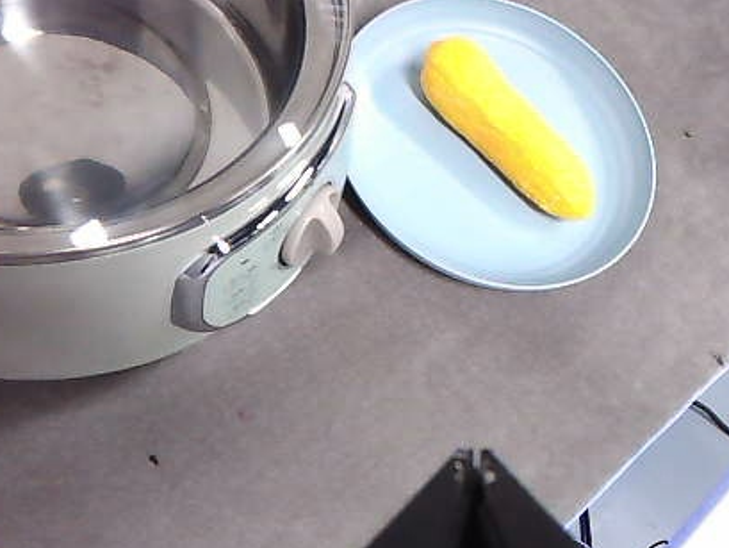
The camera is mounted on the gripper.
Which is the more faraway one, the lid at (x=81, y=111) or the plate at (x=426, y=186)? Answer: the plate
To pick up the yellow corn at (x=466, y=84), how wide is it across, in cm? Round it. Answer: ~4 centimetres
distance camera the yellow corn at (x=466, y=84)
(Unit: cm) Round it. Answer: ~46 centimetres
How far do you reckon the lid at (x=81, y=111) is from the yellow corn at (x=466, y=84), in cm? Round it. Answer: ~20 centimetres
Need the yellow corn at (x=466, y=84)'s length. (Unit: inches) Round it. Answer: ~5 inches
